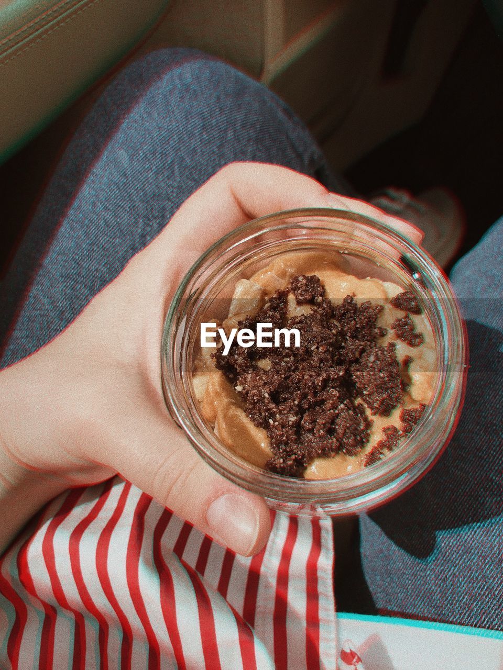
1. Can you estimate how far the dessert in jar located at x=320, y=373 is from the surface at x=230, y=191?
8.5 cm
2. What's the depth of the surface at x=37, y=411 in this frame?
22.5 cm
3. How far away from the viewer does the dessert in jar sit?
19.7 cm
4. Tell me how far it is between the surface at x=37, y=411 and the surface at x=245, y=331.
7.5 cm
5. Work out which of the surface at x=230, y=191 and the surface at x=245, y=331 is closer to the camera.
the surface at x=245, y=331
